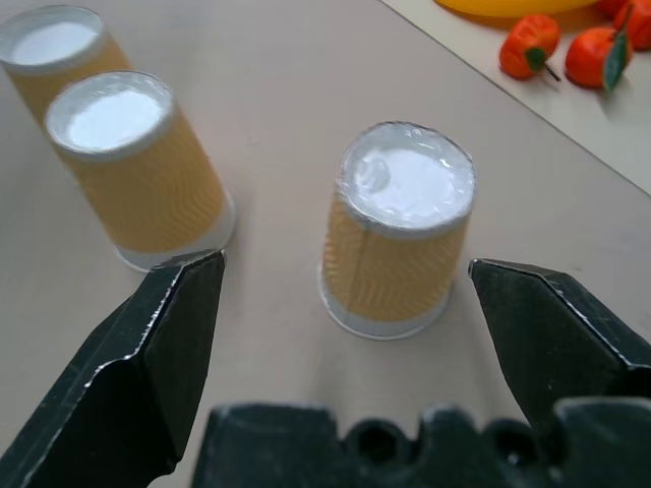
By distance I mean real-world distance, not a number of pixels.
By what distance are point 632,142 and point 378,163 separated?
0.731 ft

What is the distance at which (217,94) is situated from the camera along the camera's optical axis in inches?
12.11

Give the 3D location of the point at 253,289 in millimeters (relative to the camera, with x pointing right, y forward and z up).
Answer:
(-37, 218, -25)

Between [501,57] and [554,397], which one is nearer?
[554,397]

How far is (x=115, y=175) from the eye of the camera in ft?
0.566

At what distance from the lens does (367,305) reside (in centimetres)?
18.2

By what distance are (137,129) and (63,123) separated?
0.033m

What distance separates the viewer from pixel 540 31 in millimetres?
282

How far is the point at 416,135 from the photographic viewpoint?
0.540 feet

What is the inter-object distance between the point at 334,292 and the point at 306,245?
0.046 m

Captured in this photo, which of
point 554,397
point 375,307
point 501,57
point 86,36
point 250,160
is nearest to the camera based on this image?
point 554,397

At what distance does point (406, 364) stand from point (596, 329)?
0.138m

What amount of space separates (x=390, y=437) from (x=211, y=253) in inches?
2.26

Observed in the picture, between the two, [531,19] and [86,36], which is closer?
[86,36]

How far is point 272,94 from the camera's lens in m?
0.308

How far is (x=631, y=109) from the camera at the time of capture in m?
0.287

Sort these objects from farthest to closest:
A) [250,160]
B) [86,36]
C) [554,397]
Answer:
[250,160], [86,36], [554,397]

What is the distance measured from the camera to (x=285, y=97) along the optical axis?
306 mm

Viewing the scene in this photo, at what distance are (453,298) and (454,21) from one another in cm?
27.4

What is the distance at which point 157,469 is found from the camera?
6.6 centimetres

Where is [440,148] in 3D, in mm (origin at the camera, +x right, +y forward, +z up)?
(48, 161, 38)

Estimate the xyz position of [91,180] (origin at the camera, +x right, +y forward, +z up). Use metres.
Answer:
(-0.102, 0.176, 0.027)

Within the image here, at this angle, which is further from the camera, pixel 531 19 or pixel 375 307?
pixel 531 19
